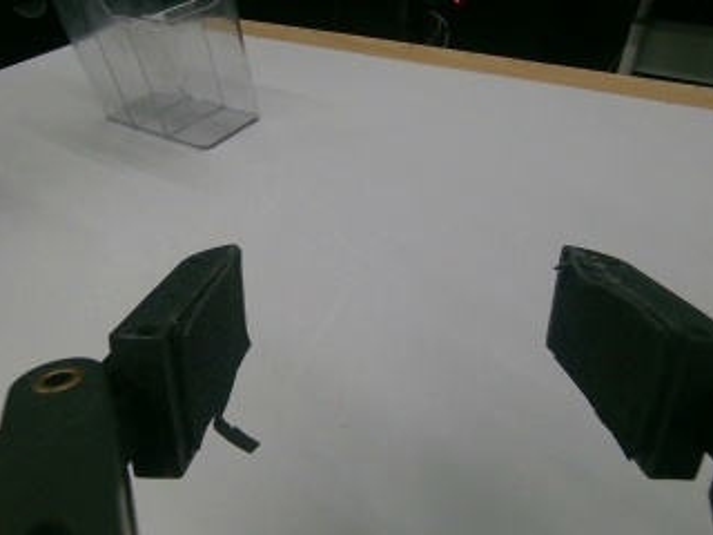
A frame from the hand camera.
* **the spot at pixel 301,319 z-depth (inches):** 8.5
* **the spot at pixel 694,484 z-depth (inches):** 5.9
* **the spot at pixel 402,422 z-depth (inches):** 6.9
